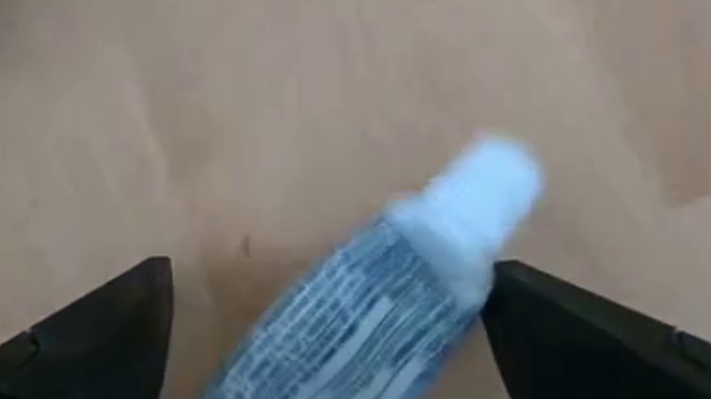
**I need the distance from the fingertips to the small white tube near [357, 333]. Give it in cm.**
1.7 centimetres

